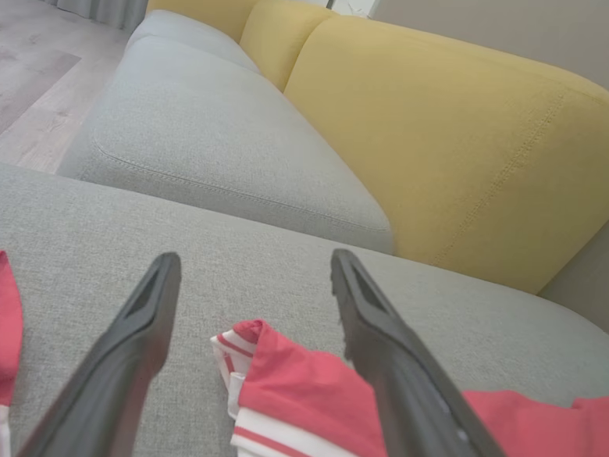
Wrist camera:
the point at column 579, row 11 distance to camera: 0.91 m
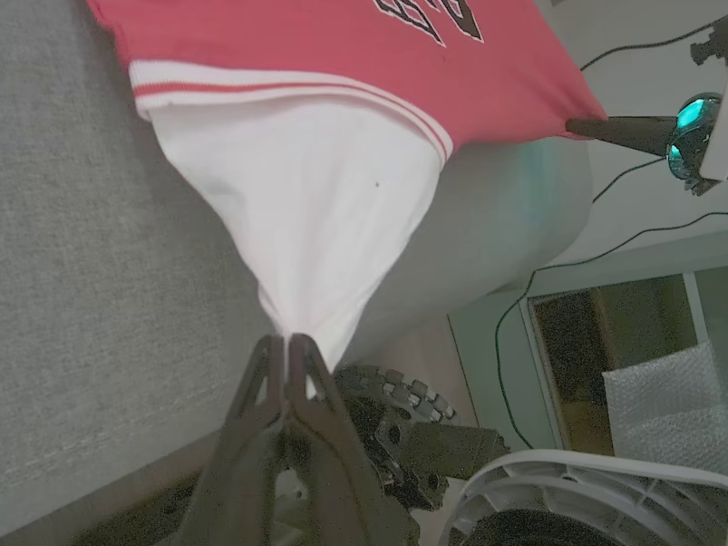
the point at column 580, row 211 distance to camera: 0.62 m
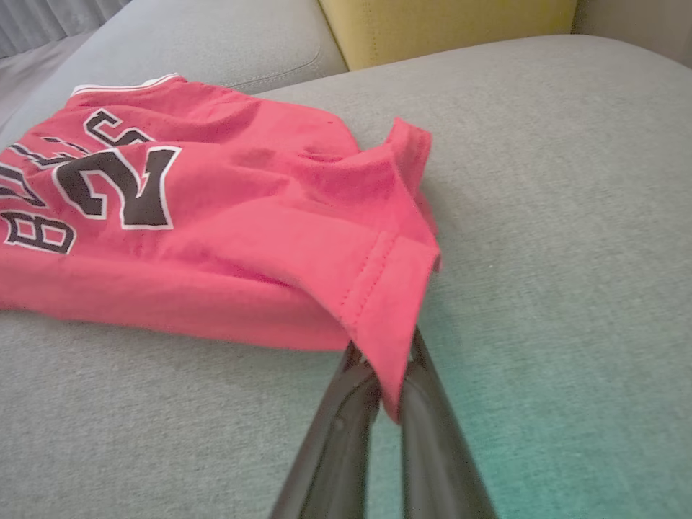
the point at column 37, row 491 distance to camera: 0.14 m
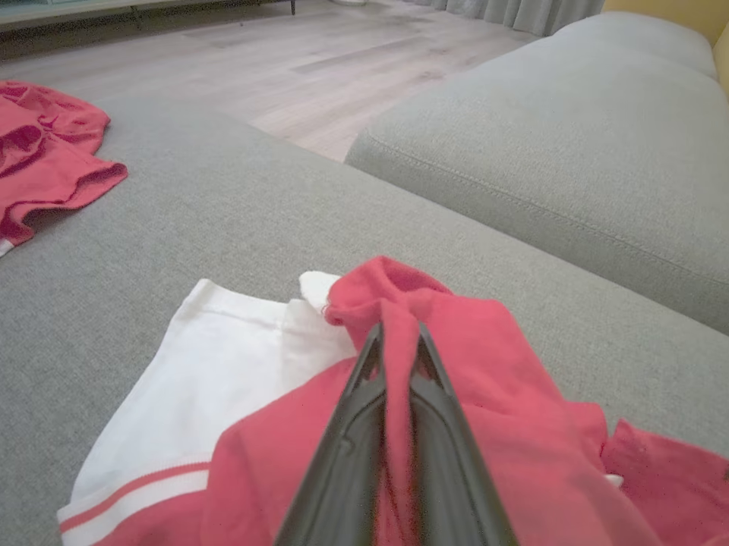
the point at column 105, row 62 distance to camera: 1.63 m
